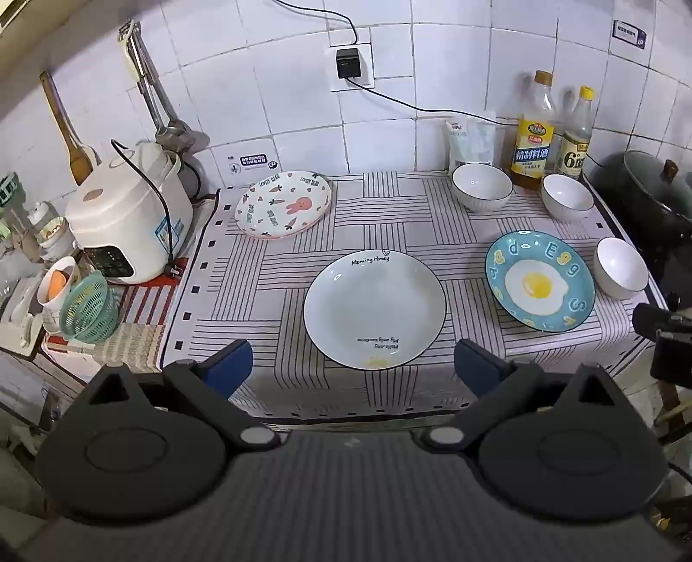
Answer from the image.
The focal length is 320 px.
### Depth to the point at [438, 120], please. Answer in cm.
58.8 cm

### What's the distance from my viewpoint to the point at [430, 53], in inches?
18.5 in

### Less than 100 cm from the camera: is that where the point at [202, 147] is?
Yep

